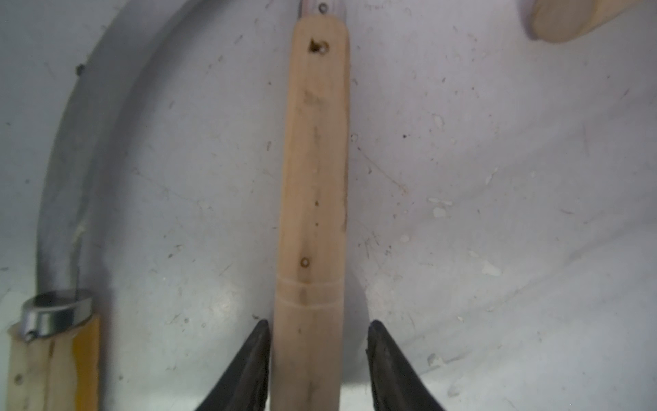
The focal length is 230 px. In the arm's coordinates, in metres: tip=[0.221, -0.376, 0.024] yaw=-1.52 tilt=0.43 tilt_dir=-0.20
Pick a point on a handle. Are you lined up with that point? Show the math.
Handle: pixel (53, 364)
Going straight down, the gripper lands at: (323, 332)
Error right in the picture ≈ -0.088 m
Error up in the picture ≈ 0.003 m
Picture right, in the arm's axes = (cos(yaw), sin(yaw)) = (cos(-1.52), sin(-1.52)) = (0.051, -0.999)
Picture up, in the arm's axes = (-sin(yaw), cos(yaw)) = (0.999, 0.051)
Move = error right * picture right + error up * picture up = -0.088 * (0.051, -0.999) + 0.003 * (0.999, 0.051) = (-0.001, 0.088) m
New position = tip + move = (0.221, -0.376) + (-0.001, 0.088) = (0.220, -0.288) m
Distance to move = sqrt((-0.001)^2 + 0.088^2) = 0.088 m
Lined up (within 0.02 m)? 0.088 >= 0.02, so no
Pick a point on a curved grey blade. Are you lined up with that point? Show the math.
Curved grey blade: pixel (147, 19)
Going straight down, the gripper lands at: (323, 332)
Error right in the picture ≈ -0.062 m
Error up in the picture ≈ 0.112 m
Picture right, in the arm's axes = (cos(yaw), sin(yaw)) = (cos(-1.52), sin(-1.52)) = (0.051, -0.999)
Picture up, in the arm's axes = (-sin(yaw), cos(yaw)) = (0.999, 0.051)
Move = error right * picture right + error up * picture up = -0.062 * (0.051, -0.999) + 0.112 * (0.999, 0.051) = (0.109, 0.068) m
New position = tip + move = (0.221, -0.376) + (0.109, 0.068) = (0.330, -0.308) m
Distance to move = sqrt(0.109^2 + 0.068^2) = 0.128 m
Lined up (within 0.02 m)? 0.128 >= 0.02, so no
